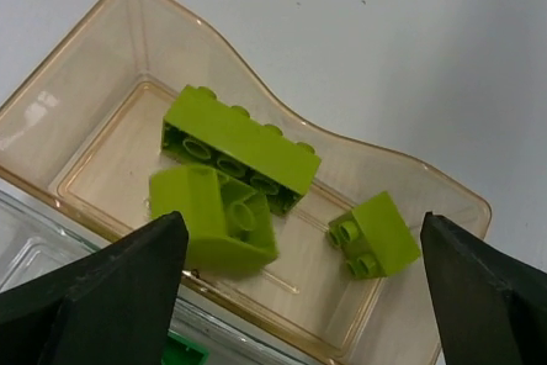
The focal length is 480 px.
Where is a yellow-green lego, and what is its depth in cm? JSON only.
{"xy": [375, 239], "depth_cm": 19.9}
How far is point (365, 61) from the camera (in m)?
0.262
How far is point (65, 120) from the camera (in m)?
0.180
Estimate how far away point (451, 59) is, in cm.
27.9
